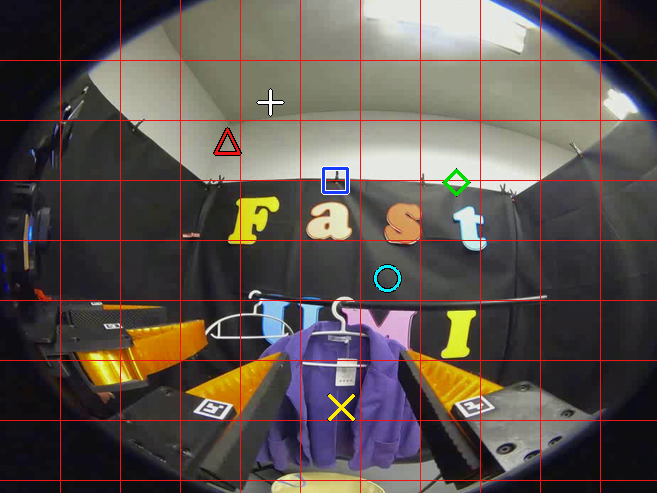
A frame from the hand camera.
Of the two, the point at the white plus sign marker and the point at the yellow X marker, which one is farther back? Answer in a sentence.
Comparing the point at the yellow X marker and the point at the white plus sign marker, the more distant object is the point at the white plus sign marker.
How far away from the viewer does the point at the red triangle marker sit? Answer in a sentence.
The depth at the point at the red triangle marker is 202.9 centimeters.
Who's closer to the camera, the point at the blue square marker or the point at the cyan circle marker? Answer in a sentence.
In this photo, of the point at the blue square marker and the point at the cyan circle marker, the one closer to the camera is the point at the cyan circle marker.
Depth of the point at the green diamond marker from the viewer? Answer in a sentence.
The depth at the point at the green diamond marker is 115.9 centimeters.
